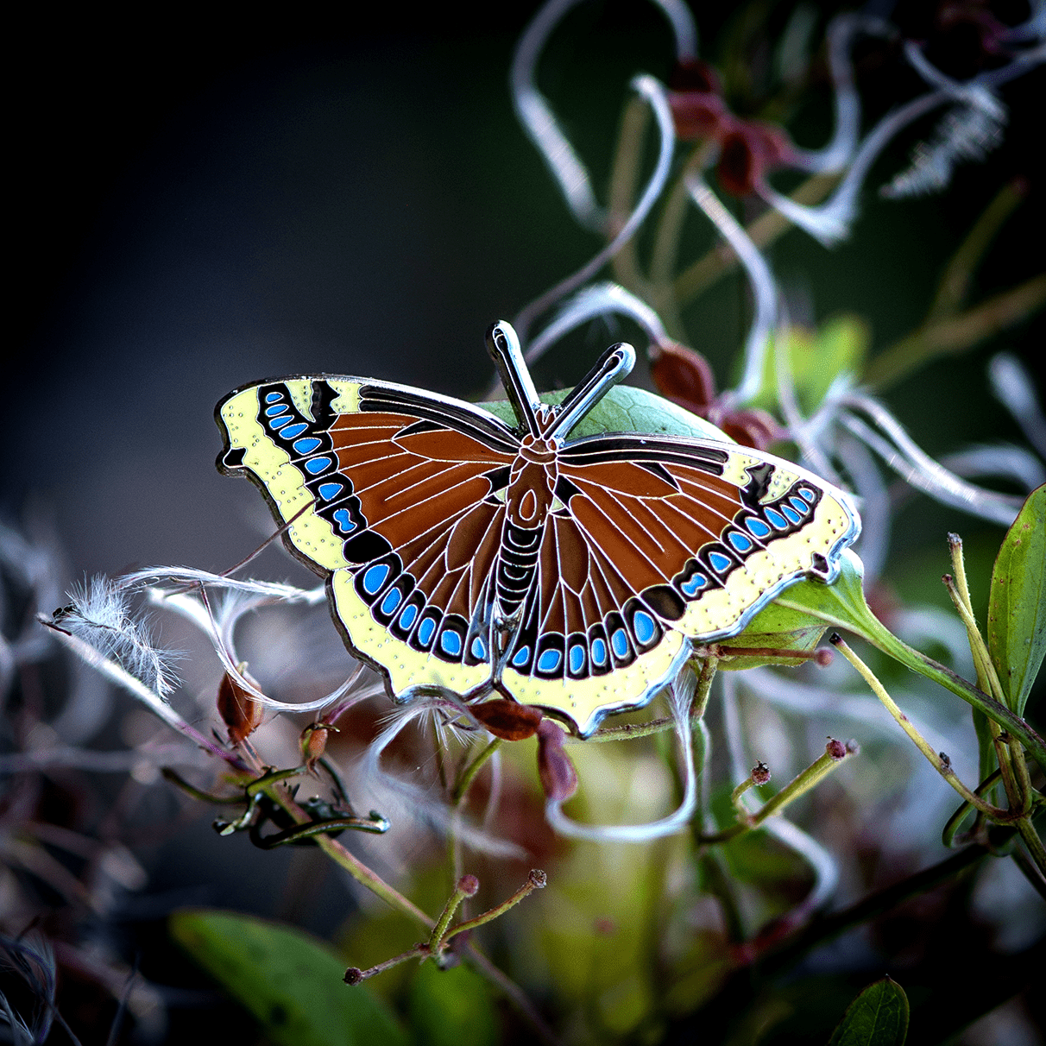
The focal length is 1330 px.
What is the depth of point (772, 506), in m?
0.09
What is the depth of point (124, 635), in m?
0.10
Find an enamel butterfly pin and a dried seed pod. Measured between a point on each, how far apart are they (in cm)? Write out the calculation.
Enamel butterfly pin: pixel (524, 532), depth ≈ 9.7 cm
Dried seed pod: pixel (238, 706), depth ≈ 9.9 cm
Offset in the image plane ≈ 2.5 cm
Depth offset = 9.9 - 9.7 = 0.2 cm
Total distance = √(offset in the image plane² + depth offset²) = √(2.5² + 0.2²) = 2.5 cm
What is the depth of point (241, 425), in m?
0.09
